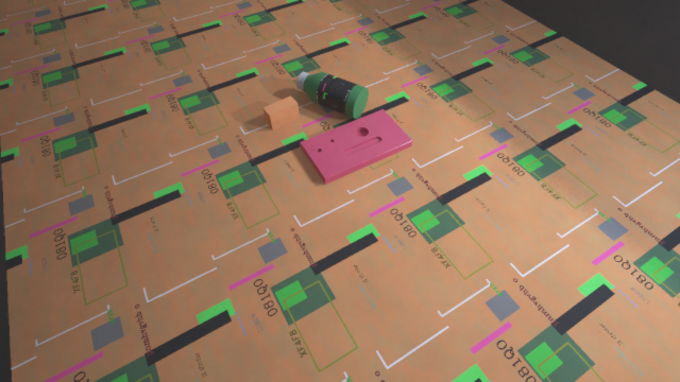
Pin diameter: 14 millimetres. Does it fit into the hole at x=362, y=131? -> yes
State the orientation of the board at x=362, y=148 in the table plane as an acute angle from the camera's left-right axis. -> about 29°
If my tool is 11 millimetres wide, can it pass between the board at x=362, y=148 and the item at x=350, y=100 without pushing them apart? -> no
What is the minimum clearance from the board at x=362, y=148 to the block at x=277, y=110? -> about 59 millimetres
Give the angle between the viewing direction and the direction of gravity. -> about 36°
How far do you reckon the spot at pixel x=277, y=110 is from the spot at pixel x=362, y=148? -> about 146 millimetres
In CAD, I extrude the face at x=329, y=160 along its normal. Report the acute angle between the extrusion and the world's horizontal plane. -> about 90°
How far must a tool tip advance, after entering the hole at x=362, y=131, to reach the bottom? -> about 9 millimetres
